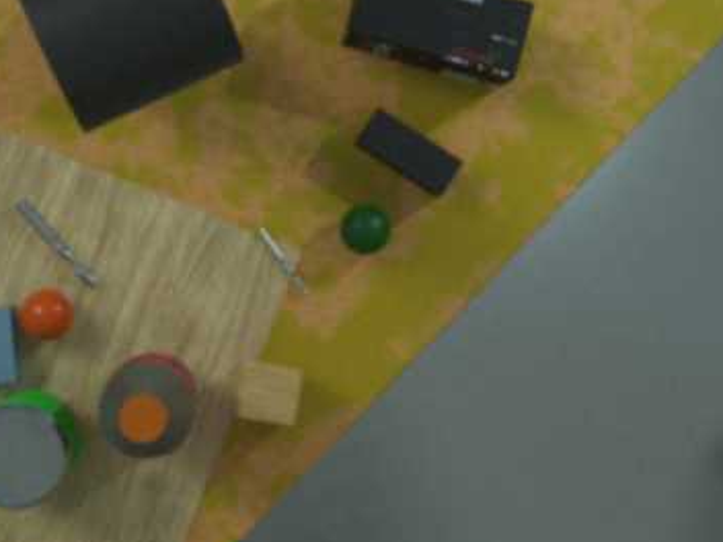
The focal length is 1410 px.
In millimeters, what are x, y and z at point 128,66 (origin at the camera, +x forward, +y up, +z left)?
(571, 83, 95)

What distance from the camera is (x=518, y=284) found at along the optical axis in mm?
1997

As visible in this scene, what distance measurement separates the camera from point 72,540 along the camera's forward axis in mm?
1089

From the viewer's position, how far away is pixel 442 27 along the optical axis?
41.28 inches

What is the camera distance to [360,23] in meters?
1.042

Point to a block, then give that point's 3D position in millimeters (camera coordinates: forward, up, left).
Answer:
(268, 393), at (1053, -91, 70)

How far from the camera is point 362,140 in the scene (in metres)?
1.079

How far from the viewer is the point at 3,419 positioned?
38.39 inches

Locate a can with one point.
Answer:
(21, 450)

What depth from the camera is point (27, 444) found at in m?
0.977

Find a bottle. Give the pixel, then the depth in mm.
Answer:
[148,405], 915 mm

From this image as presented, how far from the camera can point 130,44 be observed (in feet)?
1.863

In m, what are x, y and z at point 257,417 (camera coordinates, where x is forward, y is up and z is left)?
(1.052, -0.109, 0.077)
